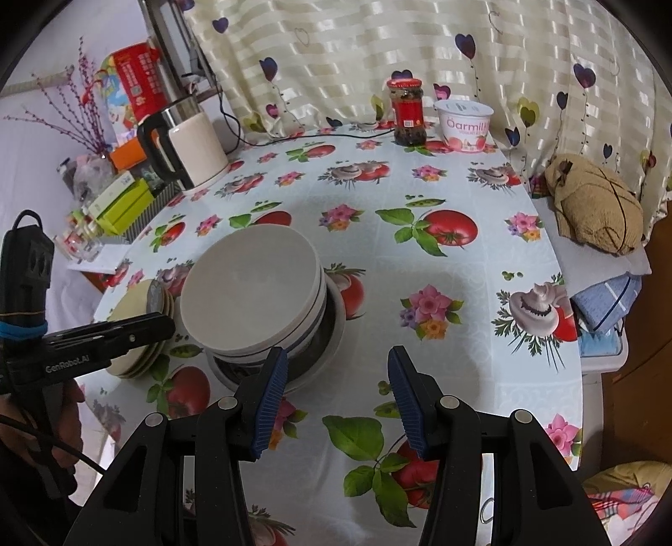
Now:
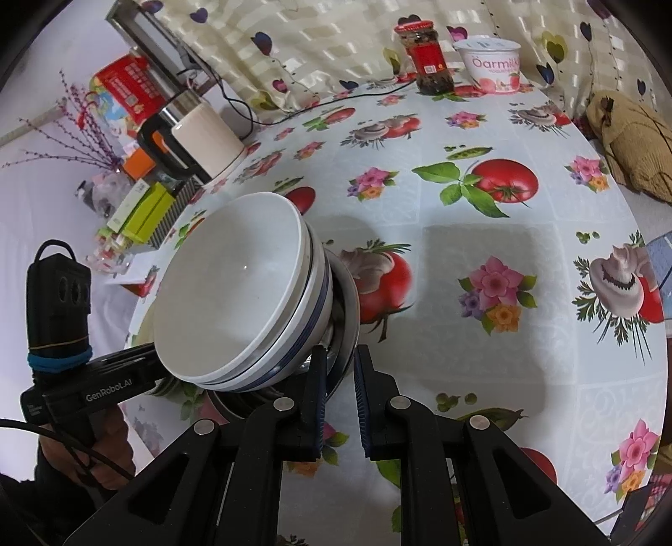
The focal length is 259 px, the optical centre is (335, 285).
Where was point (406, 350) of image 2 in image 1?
[356, 348]
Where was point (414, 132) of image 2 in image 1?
[383, 179]
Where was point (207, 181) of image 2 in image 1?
[189, 188]
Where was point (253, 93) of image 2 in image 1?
[247, 113]
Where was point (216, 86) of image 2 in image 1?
[215, 98]
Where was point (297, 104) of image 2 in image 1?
[283, 131]
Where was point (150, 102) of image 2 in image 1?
[152, 97]
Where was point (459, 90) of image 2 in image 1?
[429, 145]
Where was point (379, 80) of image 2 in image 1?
[362, 122]
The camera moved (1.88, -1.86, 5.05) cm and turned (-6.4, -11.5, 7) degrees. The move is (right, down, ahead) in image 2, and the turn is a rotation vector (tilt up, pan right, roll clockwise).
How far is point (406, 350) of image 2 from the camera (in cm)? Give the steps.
Match in image 1: (356, 348)
Lens distortion: small
With the camera's turn undone = (356, 348) rotated by (6.4, 11.5, -7) degrees = (415, 314)
Shift in y = 314 - 350 = -36 px
Pixels from centre = 314 - 285 = 29 px
Depth = (focal length * move down - pixels from centre * move ahead) / shift = (259 * (-1.86) - 29 * 5.05) / (-36) = (-481.74 - 146.45) / (-36) = -628.19 / (-36) = 17.4 cm
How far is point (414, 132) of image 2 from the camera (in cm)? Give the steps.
Match in image 1: (383, 179)
Lens distortion: too large to triangulate
Depth: about 28.3 cm
